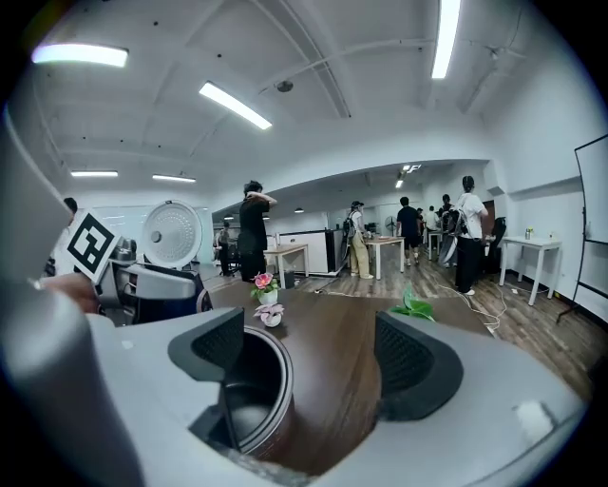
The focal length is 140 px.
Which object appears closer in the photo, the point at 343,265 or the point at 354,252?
the point at 354,252

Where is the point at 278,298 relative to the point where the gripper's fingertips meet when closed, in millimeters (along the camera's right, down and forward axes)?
(-120, 211, 537)

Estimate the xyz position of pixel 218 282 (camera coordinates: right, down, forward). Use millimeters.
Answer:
(-2124, 972, 3103)

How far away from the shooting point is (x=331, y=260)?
2.917 m

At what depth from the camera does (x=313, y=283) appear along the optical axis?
8.734 ft

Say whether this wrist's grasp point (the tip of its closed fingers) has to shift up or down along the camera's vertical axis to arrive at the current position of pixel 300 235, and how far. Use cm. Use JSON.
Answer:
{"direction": "up", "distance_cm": 19.5}

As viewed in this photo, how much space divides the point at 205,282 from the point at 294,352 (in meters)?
3.849

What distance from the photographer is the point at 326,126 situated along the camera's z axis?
255.3 centimetres

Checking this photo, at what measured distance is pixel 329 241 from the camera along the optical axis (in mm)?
2889

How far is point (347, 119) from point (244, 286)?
338.4cm

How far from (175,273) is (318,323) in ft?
1.750

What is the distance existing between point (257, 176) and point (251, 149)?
0.863m

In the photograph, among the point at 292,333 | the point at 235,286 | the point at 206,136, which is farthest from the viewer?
the point at 206,136

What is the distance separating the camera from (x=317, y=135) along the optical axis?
2.684m

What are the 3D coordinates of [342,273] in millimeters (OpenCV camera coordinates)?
(806, 694, 3066)

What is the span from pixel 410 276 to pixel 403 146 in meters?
2.408

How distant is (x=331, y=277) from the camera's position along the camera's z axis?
2917mm

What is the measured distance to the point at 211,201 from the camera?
4.799 metres

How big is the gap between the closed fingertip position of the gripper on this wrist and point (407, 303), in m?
0.405

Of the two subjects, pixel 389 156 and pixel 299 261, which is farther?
pixel 299 261

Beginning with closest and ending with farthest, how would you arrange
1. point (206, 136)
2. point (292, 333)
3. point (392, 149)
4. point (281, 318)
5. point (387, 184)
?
point (292, 333), point (281, 318), point (392, 149), point (206, 136), point (387, 184)

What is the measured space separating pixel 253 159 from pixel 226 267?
10.377 feet

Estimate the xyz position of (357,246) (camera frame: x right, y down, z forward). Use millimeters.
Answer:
(990, 94, 2652)

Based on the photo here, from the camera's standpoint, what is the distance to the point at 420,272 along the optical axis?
7.936ft

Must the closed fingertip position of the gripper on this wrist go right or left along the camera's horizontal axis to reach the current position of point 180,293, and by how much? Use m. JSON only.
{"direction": "left", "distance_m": 0.301}

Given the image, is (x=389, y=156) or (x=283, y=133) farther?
(x=283, y=133)

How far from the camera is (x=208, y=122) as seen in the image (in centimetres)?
223.5
